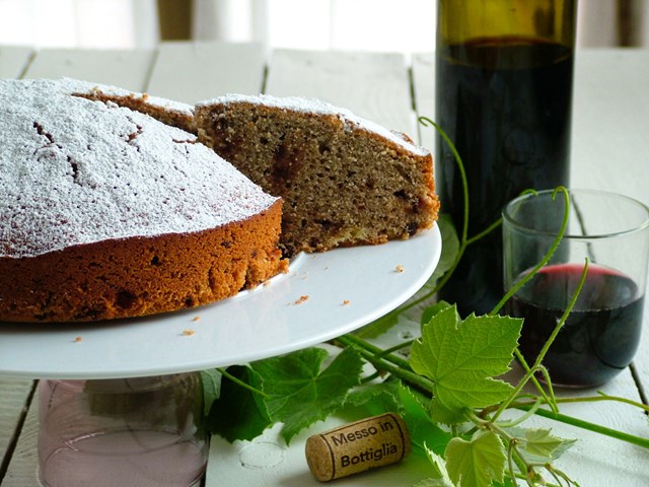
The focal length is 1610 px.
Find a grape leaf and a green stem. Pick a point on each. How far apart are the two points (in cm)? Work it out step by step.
Grape leaf: at (464, 360), depth ~ 65.8 cm
Green stem: at (545, 257), depth ~ 71.6 cm
Offset across the image ~ 5.8 cm
Depth offset = 71.6 - 65.8 = 5.8 cm
Distance = sqrt(offset across the image**2 + depth offset**2) = sqrt(5.8**2 + 5.8**2) = 8.2 cm
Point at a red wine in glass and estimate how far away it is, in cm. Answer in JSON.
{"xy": [584, 327], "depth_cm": 75.8}
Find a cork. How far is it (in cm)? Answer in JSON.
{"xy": [357, 446], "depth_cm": 68.8}
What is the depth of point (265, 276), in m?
0.664
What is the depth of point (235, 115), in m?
0.696
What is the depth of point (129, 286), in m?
0.632
